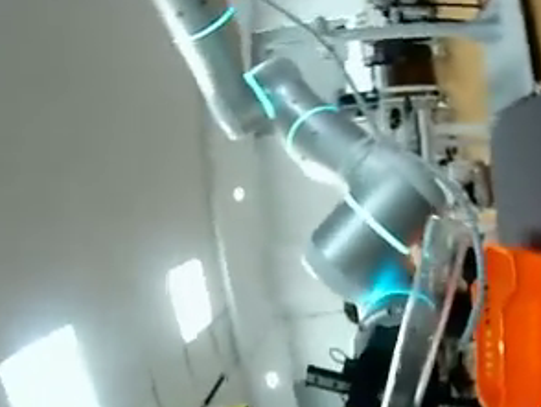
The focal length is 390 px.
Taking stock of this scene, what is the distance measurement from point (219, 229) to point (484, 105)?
2.780 metres

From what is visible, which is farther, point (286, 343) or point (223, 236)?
point (286, 343)

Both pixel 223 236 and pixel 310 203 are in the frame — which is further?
pixel 310 203

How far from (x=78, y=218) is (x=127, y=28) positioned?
4.940 feet

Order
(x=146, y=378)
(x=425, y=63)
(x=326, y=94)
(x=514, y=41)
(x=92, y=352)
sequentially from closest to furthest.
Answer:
(x=514, y=41) < (x=92, y=352) < (x=146, y=378) < (x=425, y=63) < (x=326, y=94)

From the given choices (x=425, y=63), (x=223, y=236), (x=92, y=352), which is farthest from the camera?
(x=425, y=63)

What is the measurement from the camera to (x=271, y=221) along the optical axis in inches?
220.51

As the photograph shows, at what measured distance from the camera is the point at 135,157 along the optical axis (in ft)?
9.344

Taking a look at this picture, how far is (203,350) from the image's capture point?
132.68 inches

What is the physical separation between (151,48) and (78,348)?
2.383 meters

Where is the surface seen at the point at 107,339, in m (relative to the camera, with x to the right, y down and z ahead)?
(-1.059, 0.761, 2.184)

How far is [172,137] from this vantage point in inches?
136.90

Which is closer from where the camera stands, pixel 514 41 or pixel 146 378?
pixel 514 41

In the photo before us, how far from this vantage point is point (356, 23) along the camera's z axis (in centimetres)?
456.6

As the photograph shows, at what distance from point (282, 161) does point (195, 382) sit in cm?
337.1

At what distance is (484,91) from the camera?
276.1 cm

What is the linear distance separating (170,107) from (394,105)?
8.957ft

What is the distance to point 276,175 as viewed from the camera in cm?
559.7

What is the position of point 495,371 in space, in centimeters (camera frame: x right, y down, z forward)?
(38.3, 29.1, 55.2)

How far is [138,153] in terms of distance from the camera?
2915 millimetres

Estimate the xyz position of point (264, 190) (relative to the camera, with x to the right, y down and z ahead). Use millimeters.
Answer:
(-96, -184, 5638)

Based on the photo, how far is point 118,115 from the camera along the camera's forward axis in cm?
265.4

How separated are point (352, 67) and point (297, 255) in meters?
2.755
